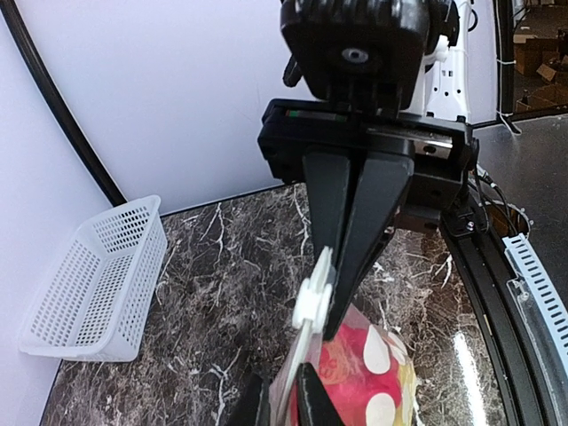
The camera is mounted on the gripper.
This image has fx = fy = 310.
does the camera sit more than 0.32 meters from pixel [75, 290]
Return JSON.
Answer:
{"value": true}
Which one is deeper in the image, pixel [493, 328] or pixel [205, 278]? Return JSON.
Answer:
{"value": "pixel [205, 278]"}
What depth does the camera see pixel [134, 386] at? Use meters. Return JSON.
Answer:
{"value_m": 0.377}
